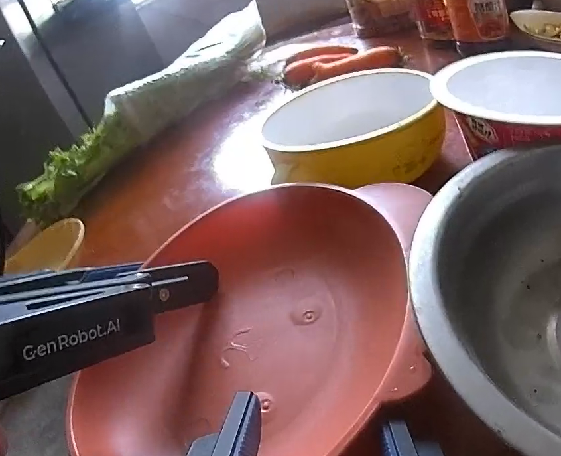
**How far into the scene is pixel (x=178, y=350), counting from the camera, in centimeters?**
17

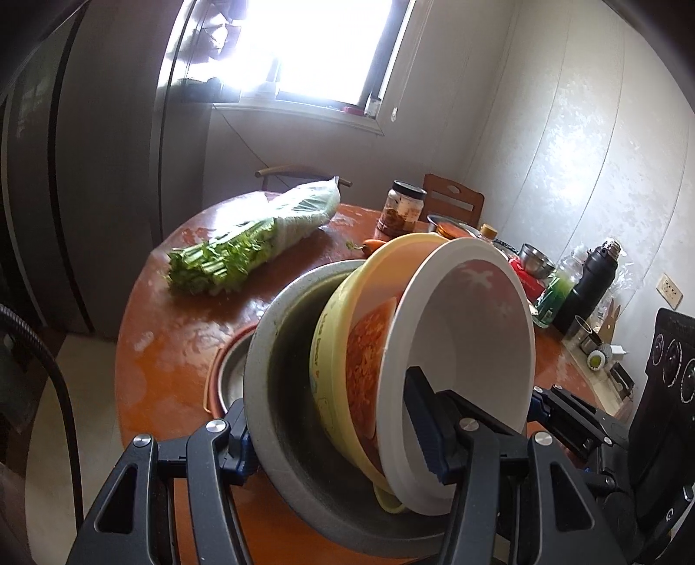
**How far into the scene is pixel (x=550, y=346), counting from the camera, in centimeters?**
48

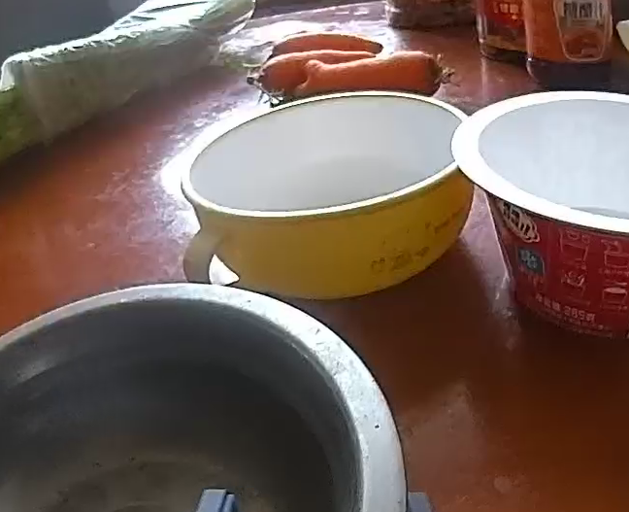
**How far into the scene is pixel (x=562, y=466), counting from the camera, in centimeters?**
14

